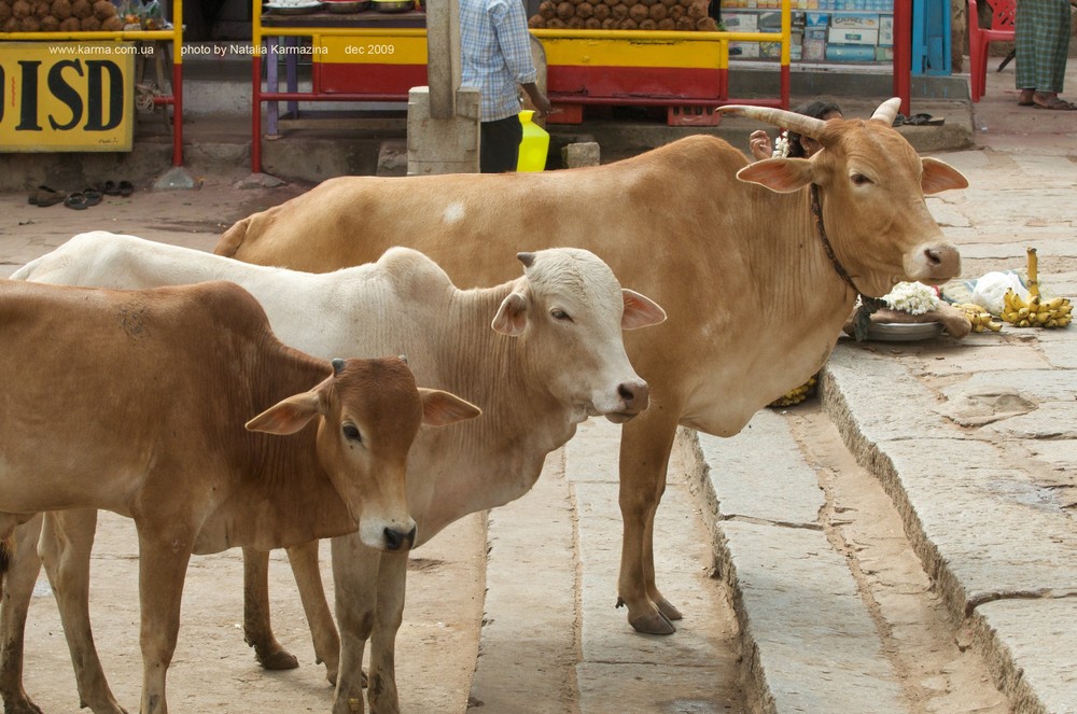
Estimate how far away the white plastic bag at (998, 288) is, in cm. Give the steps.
Endpoints: (977, 304), (1018, 276)
Physical size ≈ 29.2 cm
Apparent size = sqrt((1018 - 977)^2 + (304 - 276)^2) = 50 px
Focal length ≈ 1410 px
Distance = focal length * physical size / apparent size = 1410 * 29.2 / 50 = 823.4 cm
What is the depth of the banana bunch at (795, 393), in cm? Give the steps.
Endpoints: (771, 408), (817, 379)
Physical size ≈ 29.3 cm
Apparent size = sqrt((817 - 771)^2 + (408 - 379)^2) = 54 px
Distance = focal length * physical size / apparent size = 1410 * 29.3 / 54 = 765.1 cm
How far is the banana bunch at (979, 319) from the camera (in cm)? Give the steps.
Endpoints: (951, 305), (1000, 330)
Physical size ≈ 30.8 cm
Apparent size = sqrt((1000 - 951)^2 + (330 - 305)^2) = 55 px
Distance = focal length * physical size / apparent size = 1410 * 30.8 / 55 = 789.6 cm
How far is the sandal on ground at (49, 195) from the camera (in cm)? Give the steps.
Endpoints: (30, 192), (63, 201)
Physical size ≈ 31.1 cm
Apparent size = sqrt((63 - 30)^2 + (201 - 192)^2) = 34 px
Distance = focal length * physical size / apparent size = 1410 * 31.1 / 34 = 1289.7 cm
